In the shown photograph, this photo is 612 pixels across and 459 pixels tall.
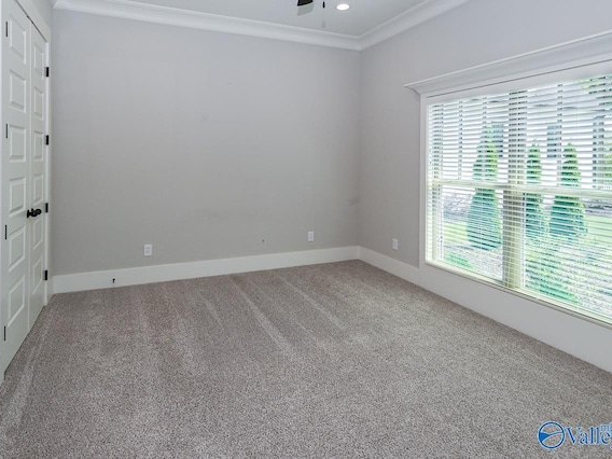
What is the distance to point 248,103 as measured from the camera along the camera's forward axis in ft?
15.1

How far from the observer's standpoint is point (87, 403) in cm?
212

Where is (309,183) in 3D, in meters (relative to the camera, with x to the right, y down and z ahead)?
(0.04, -0.56, 5.05)

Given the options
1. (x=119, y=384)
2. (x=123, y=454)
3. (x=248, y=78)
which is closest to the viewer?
(x=123, y=454)

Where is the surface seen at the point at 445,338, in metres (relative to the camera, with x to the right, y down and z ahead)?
(1.02, 0.80, 3.01)

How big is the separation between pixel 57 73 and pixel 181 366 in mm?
3012

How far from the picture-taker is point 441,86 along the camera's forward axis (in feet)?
12.4

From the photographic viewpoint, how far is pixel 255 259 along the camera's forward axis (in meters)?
4.83

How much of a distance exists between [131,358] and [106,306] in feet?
3.75

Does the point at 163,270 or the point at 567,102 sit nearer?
the point at 567,102

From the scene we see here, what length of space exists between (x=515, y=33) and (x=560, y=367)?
2398 mm

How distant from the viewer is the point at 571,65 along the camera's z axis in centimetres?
272

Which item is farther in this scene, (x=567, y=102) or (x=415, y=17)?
(x=415, y=17)

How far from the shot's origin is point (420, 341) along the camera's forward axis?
297 centimetres

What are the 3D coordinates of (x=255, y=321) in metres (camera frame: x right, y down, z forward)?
(-0.40, 0.74, 3.29)

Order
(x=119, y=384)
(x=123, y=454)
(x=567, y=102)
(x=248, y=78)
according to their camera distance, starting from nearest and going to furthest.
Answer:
1. (x=123, y=454)
2. (x=119, y=384)
3. (x=567, y=102)
4. (x=248, y=78)

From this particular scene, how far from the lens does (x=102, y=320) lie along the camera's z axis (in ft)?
10.7

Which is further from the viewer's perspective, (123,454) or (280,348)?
(280,348)

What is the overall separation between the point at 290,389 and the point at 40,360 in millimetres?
1620

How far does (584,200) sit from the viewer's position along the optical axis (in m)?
2.72

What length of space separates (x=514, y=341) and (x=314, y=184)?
2861 mm

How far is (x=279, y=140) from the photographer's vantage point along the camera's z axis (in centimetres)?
482

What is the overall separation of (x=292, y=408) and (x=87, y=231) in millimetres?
2949
